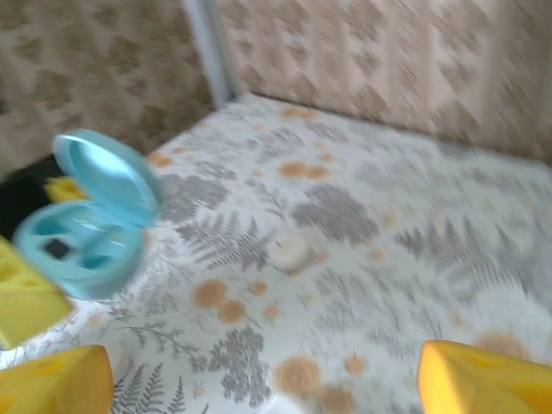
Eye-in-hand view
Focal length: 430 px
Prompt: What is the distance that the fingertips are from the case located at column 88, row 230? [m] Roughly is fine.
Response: Distance is 0.12 m.

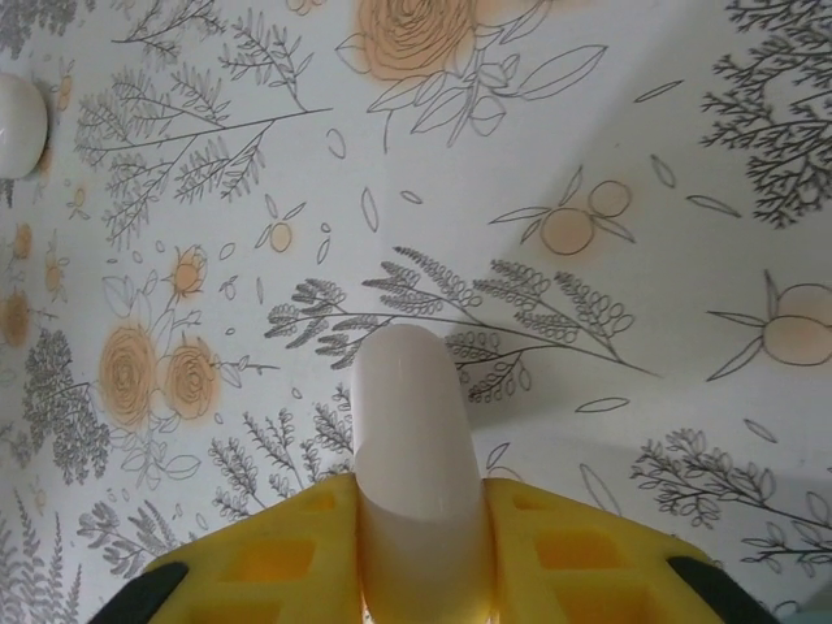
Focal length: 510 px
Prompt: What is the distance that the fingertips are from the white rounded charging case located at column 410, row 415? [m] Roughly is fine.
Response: Distance is 0.02 m.

